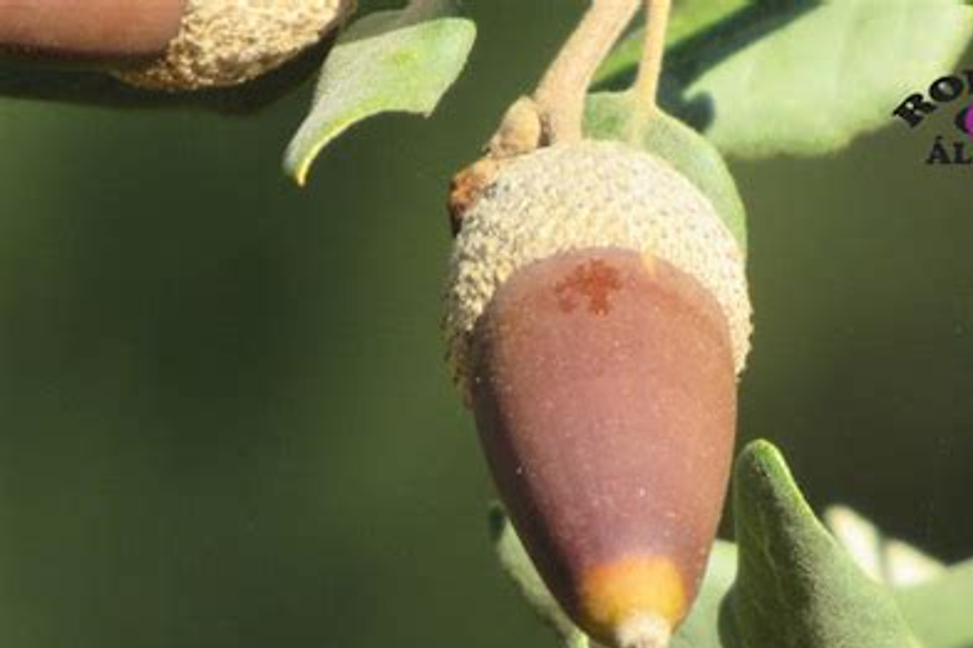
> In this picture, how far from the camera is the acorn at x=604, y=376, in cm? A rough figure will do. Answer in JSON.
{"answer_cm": 28}
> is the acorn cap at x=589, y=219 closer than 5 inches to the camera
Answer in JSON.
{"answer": false}
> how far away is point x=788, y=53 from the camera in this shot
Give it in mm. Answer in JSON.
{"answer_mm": 352}
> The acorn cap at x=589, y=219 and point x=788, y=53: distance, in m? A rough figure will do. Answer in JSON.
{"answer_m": 0.07}
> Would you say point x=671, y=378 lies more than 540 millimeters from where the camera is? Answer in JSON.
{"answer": false}
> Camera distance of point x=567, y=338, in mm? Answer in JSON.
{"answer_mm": 280}
